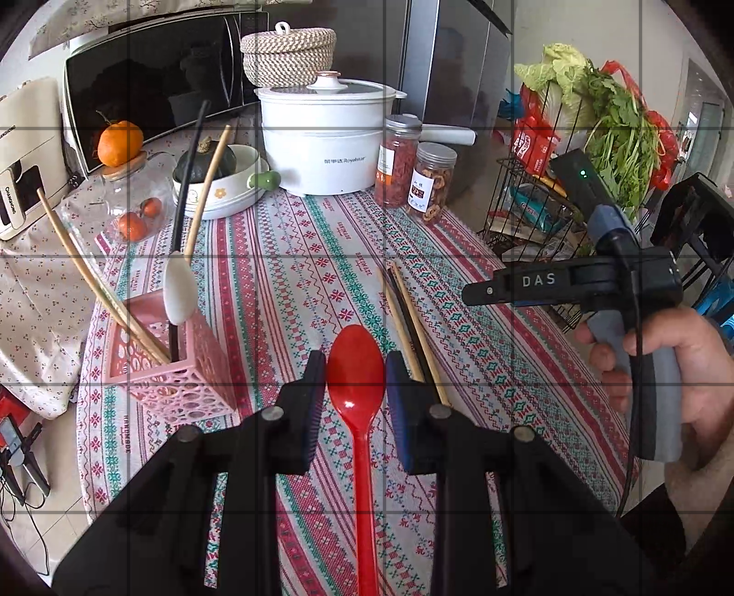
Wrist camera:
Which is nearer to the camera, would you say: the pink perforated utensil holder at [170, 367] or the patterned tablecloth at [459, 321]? pink perforated utensil holder
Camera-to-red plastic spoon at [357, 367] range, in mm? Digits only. 119
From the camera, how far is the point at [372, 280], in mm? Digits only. 336
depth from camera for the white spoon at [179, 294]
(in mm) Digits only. 136
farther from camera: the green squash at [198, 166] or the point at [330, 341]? green squash at [198, 166]
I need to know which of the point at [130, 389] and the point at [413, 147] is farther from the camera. point at [413, 147]
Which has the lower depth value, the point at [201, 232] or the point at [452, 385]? point at [452, 385]
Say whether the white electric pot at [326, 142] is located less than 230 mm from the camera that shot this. No
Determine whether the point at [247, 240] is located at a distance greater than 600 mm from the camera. No
